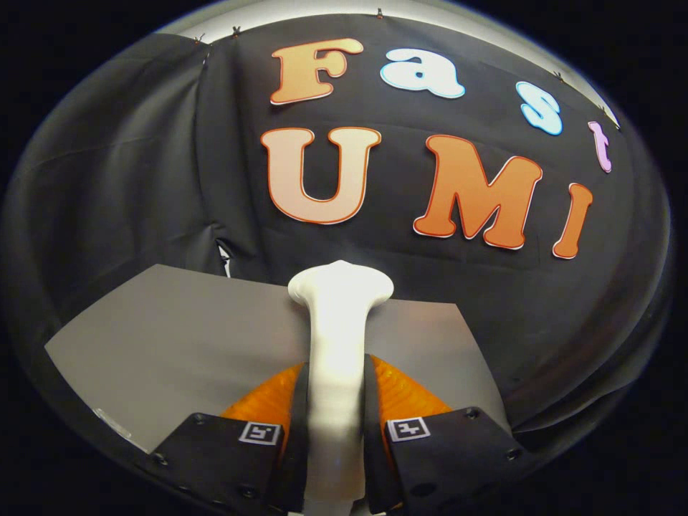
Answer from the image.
[request] camera distance: pixel (413, 408) less than pixel (154, 233)? True or false?
[reply] True
[request] what is distance of pixel (454, 228) to the camera
In mm, please. Roughly is fine.
[reply] 573mm
[request] How far does pixel (228, 119) lie from the point of view of this shot in mm? Roughly is fine.
[reply] 618mm
